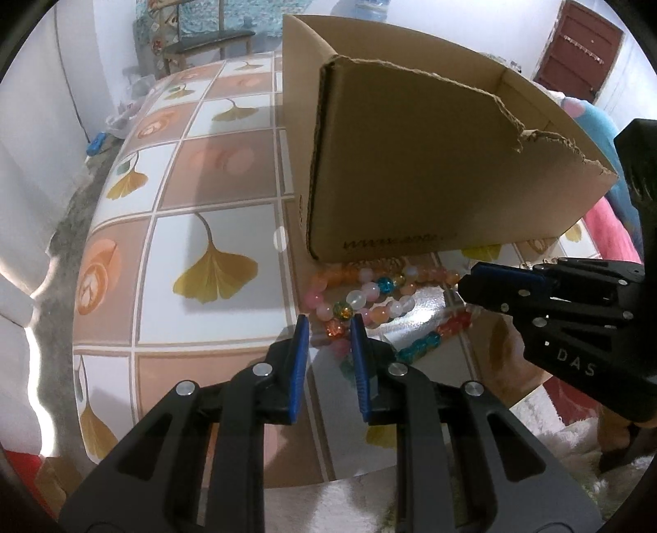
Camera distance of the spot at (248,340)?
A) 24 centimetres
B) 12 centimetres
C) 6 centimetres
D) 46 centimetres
B)
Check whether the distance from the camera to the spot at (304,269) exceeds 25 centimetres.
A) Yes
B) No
B)
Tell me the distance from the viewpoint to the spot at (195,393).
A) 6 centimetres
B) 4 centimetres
A)
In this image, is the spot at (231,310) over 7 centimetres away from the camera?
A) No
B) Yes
B)
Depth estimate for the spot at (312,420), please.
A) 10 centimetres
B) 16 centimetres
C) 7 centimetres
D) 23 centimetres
A)
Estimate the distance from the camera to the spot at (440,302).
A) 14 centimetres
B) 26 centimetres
A)
